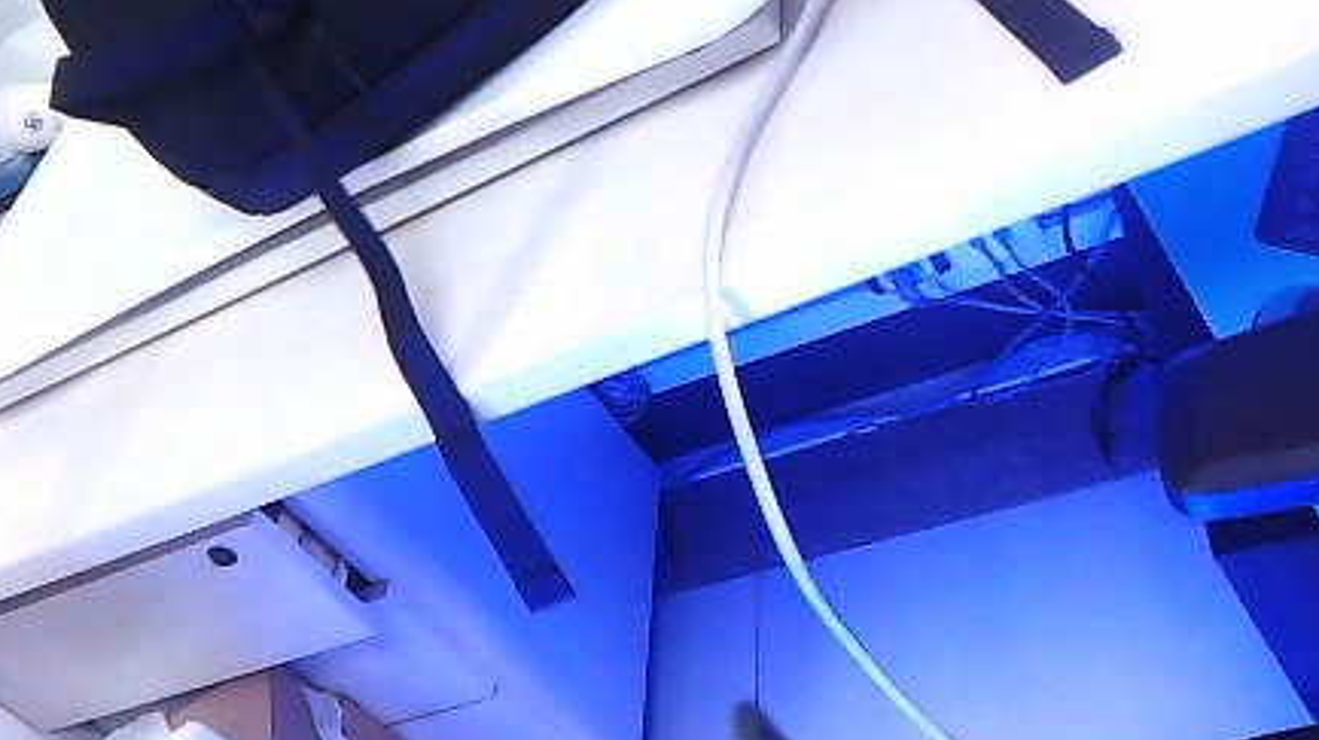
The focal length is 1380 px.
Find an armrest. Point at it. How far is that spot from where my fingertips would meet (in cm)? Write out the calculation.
Where the fingertips would meet: at (345, 723), depth ≈ 9.6 cm
Armrest: at (1305, 409), depth ≈ 51.2 cm
Ahead = object depth − fingertip depth = 51.2 − 9.6 = 41.6 cm
Right of the fingertips ≈ 31.4 cm
Down from the fingertips ≈ 4.6 cm
Straight-line distance = √(ahead² + right² + down²) = √(41.6² + 31.4² + 4.6²) = 52.3 cm
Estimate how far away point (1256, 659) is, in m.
1.107
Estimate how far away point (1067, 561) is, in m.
1.274
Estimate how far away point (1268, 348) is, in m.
0.540
